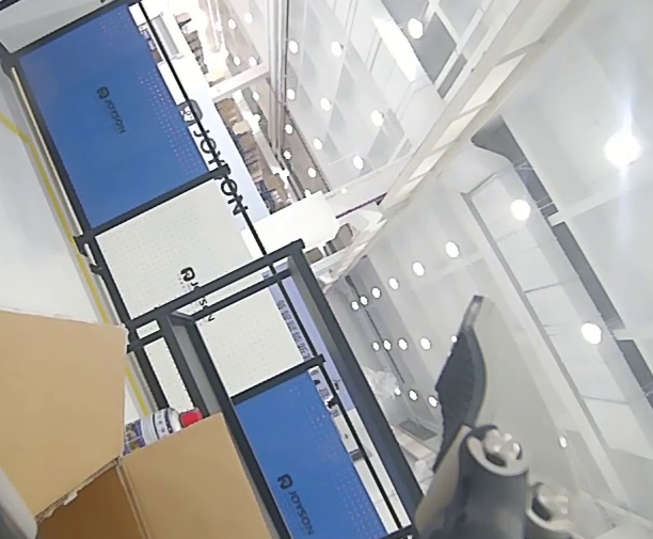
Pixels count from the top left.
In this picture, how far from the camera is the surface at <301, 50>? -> Close to 7.0 metres.
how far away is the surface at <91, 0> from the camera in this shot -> 3.5 metres.
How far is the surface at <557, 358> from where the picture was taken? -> Close to 7.1 metres.
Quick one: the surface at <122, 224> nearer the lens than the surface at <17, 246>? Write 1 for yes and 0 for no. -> 0
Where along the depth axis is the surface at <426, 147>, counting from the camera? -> Depth: 6.8 metres.
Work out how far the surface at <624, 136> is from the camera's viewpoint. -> It's roughly 5.6 metres from the lens.
